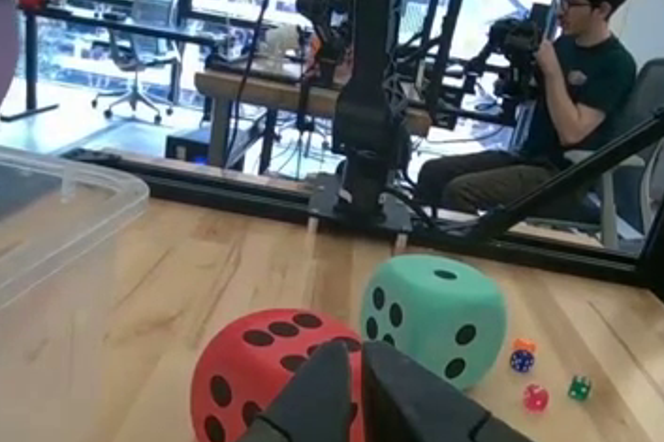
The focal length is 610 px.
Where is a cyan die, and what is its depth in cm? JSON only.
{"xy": [433, 311], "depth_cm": 41.3}
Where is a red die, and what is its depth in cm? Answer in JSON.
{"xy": [266, 343], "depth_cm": 31.4}
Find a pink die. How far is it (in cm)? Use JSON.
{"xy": [537, 397], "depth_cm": 45.0}
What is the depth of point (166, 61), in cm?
426.4
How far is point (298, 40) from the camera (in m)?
2.204
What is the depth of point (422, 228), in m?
0.745
